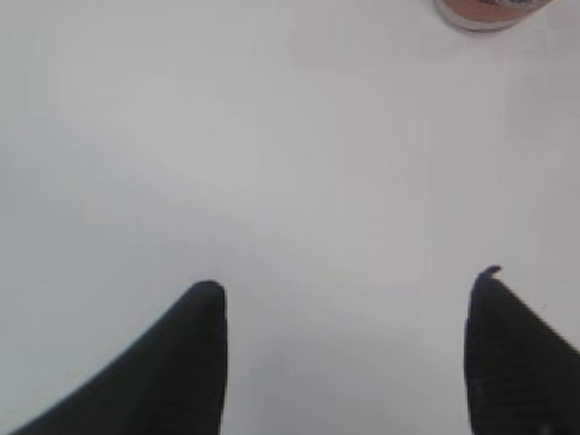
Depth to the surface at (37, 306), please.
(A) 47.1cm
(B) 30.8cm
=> (B) 30.8cm
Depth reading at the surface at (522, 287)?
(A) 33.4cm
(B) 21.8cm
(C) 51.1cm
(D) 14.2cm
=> (A) 33.4cm
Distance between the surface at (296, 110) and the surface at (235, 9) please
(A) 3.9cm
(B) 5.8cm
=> (B) 5.8cm
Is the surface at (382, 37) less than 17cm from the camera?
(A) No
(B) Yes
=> (A) No
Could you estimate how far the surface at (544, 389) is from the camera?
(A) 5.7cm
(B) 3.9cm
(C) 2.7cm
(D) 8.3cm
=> (D) 8.3cm
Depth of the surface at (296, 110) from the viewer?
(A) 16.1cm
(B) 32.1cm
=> (B) 32.1cm
